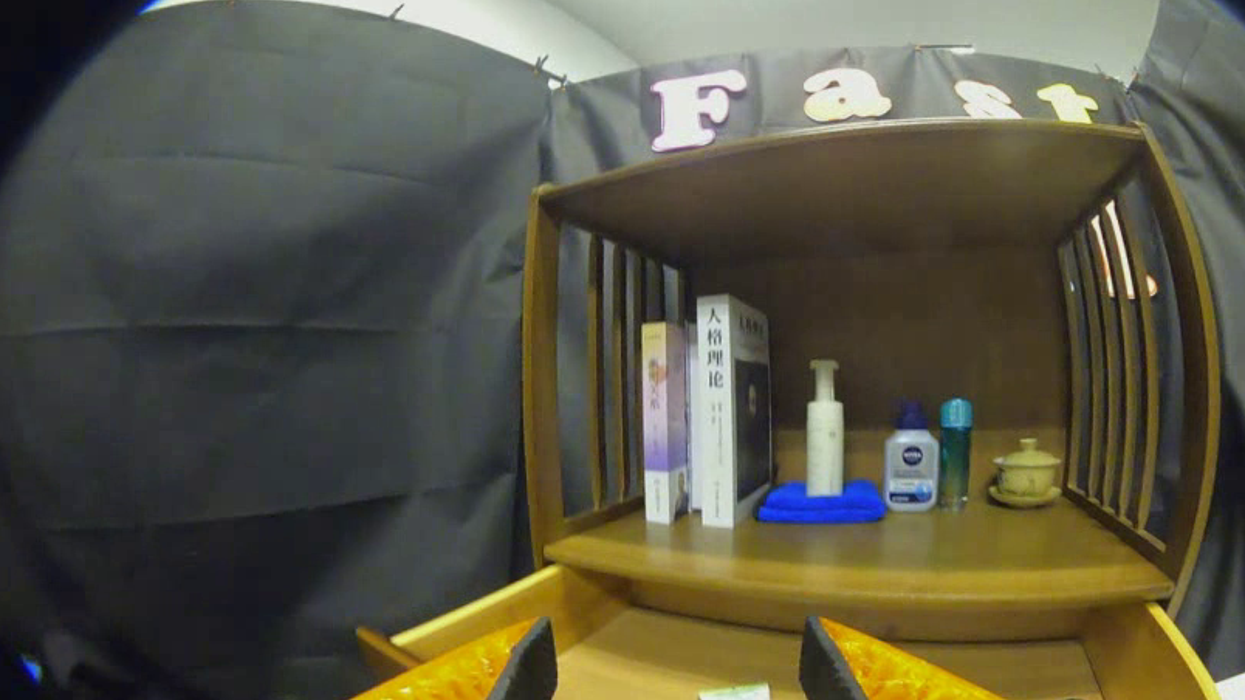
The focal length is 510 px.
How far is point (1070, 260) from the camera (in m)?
0.47
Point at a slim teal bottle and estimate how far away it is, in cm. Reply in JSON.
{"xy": [951, 493], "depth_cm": 53.1}
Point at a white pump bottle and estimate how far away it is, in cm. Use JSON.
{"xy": [827, 411], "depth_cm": 57.6}
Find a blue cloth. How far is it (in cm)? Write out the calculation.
Location: (785, 504)
Opposite edges: (762, 501), (883, 501)
Size in pixels = 883 - 762 = 121 px
Physical size ~ 13.2 cm
Distance from the camera = focal length * physical size / size in pixels = 510 * 13.2 / 121 = 55.6 cm
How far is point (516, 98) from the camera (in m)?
1.13
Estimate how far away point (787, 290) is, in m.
0.69
